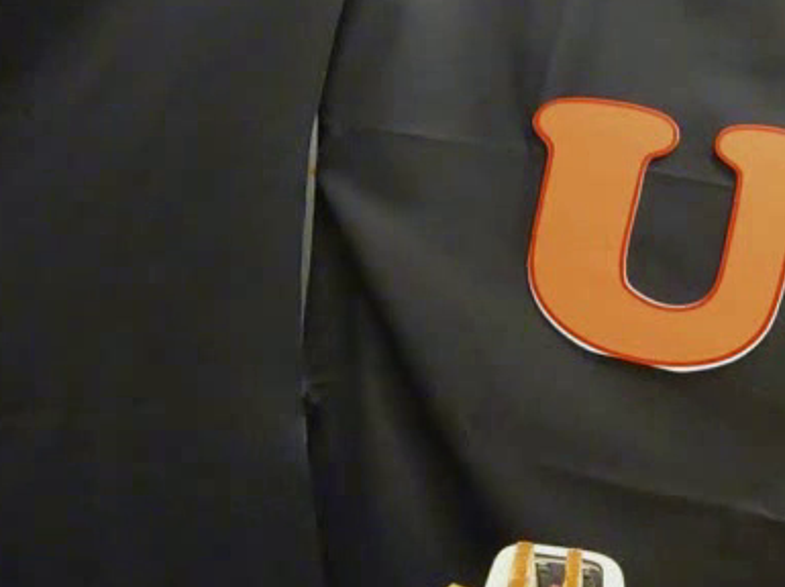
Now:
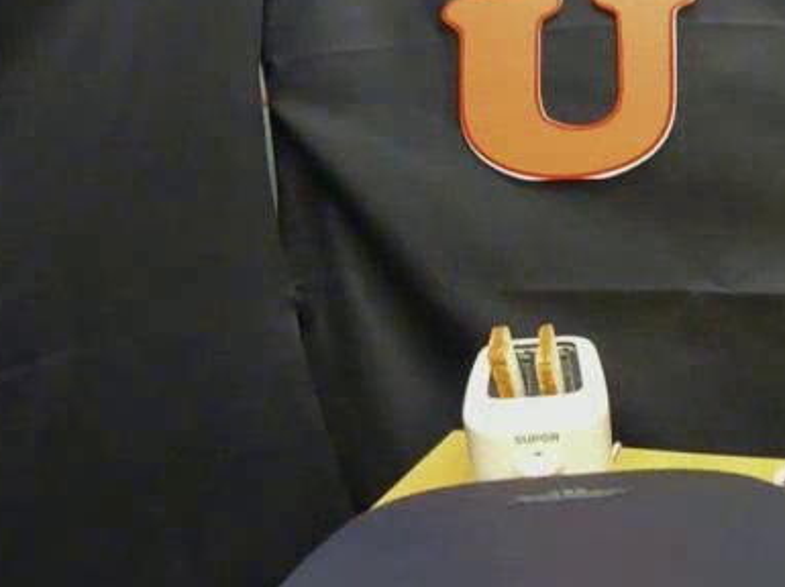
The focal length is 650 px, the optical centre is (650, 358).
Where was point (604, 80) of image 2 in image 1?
[705, 255]
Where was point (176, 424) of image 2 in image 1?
[156, 514]
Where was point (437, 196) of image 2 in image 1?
[484, 338]
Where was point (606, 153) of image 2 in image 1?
[686, 345]
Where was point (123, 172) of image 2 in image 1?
[131, 239]
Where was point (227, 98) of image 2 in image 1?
[267, 165]
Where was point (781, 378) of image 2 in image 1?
out of view
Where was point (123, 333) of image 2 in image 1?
[110, 417]
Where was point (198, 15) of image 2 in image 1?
[251, 56]
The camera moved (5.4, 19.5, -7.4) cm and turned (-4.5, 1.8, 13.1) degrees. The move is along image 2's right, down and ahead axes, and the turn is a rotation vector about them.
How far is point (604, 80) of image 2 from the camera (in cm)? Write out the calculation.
Same point in image 1: (705, 255)
Lens distortion: too large to triangulate
Estimated depth ≈ 68.7 cm
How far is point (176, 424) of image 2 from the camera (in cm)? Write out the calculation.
Same point in image 1: (156, 514)
Lens distortion: too large to triangulate
Estimated depth ≈ 65.4 cm
